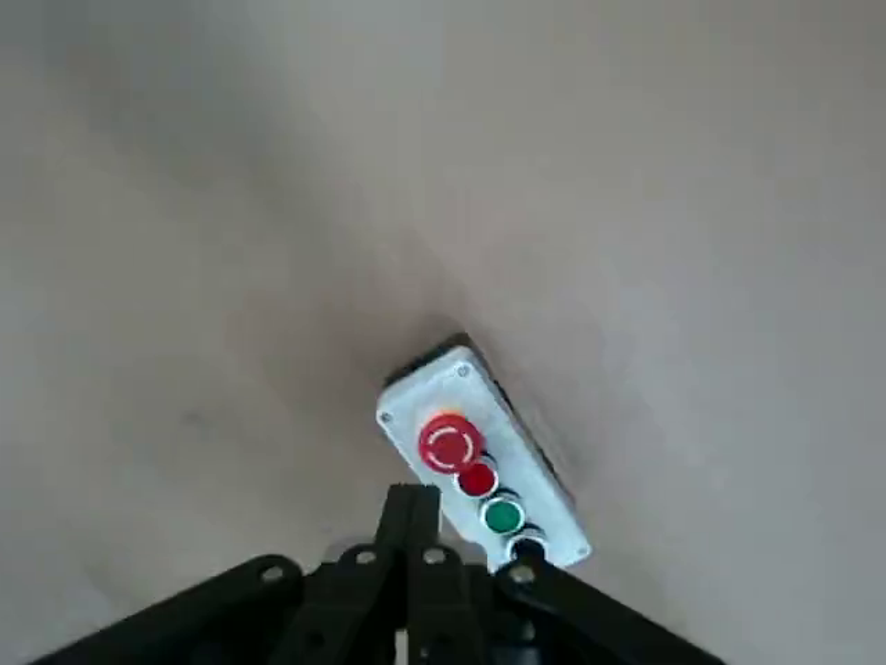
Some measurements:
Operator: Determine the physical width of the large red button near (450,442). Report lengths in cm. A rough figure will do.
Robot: 4 cm
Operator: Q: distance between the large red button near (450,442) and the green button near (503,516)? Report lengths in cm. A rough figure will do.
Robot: 7 cm
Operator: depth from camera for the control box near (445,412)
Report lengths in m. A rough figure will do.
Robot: 0.34 m
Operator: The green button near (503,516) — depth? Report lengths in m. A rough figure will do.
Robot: 0.35 m
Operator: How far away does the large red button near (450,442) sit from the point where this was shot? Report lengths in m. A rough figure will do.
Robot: 0.33 m
